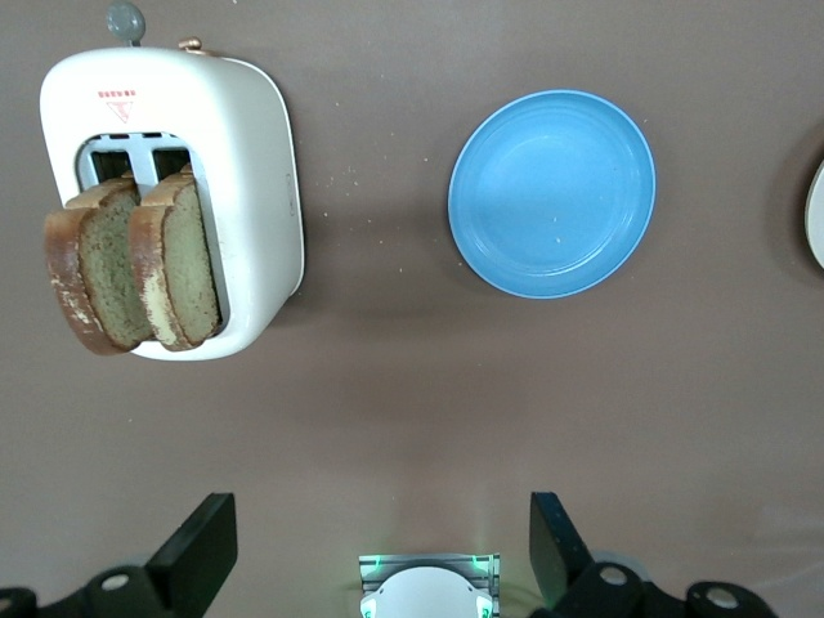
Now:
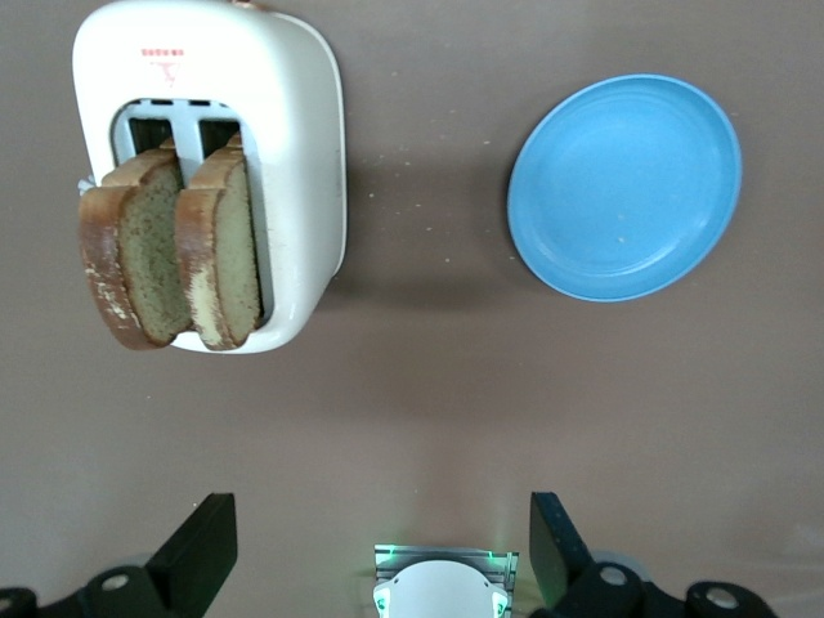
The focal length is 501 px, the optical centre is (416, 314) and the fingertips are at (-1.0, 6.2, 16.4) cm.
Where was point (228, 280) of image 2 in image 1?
[181, 285]
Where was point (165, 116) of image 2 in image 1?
[123, 148]
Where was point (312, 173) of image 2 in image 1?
[259, 192]
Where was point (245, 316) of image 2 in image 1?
[201, 320]
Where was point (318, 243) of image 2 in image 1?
[271, 256]
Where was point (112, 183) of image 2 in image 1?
[74, 206]
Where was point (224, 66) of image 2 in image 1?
[171, 102]
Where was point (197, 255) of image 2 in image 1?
[148, 261]
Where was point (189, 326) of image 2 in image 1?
[152, 333]
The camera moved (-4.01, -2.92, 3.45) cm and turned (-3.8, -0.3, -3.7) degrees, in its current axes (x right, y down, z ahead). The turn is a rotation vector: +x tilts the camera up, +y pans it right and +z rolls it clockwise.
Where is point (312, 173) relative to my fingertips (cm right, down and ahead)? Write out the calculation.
In image 1: (259, 192)
Lens distortion: small
With the camera's turn undone = (259, 192) rotated by (3.8, 0.3, 3.7) degrees = (268, 146)
Parallax in x = 268 - 312 = -44 px
Pixels from centre = 268 - 416 = -148 px
Depth = (focal length * move right - pixels from centre * move ahead) / parallax = (501 * (-4.01) - (-148) * 3.45) / (-44) = (-2009.01 - (-510.6)) / (-44) = -1498.41 / (-44) = 34.1 cm
Right of the camera = (x - centre x) * depth / focal length = (312 - 416) * 34.1 / 501 = -7.1 cm
Down from the camera = (y - centre y) * depth / focal length = (173 - 314) * 34.1 / 501 = -9.6 cm
From the fingertips = (right, down, depth) - fingertips = (-7.1, -9.6, 34.1) - (-1.0, 6.2, 16.4) = (-6.1, -15.8, 17.7) cm
Would closing now pinch that exact spot? no
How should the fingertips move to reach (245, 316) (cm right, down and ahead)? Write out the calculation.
In image 1: (201, 320)
Lens distortion: small
With the camera's turn undone = (201, 320) rotated by (3.8, 0.3, 3.7) degrees = (205, 273)
Parallax in y = 273 - 316 = -43 px
Pixels from centre = 273 - 314 = -41 px
Depth = (focal length * move down - pixels from centre * move ahead) / parallax = (501 * (-2.92) - (-41) * 3.45) / (-43) = (-1462.92 - (-141.45)) / (-43) = -1321.47 / (-43) = 30.7 cm
Right of the camera = (x - centre x) * depth / focal length = (245 - 416) * 30.7 / 501 = -10.5 cm
Down from the camera = (y - centre y) * depth / focal length = (316 - 314) * 30.7 / 501 = 0.1 cm
From the fingertips = (right, down, depth) - fingertips = (-10.5, 0.1, 30.7) - (-1.0, 6.2, 16.4) = (-9.5, -6.1, 14.3) cm
Would closing now pinch that exact spot? no
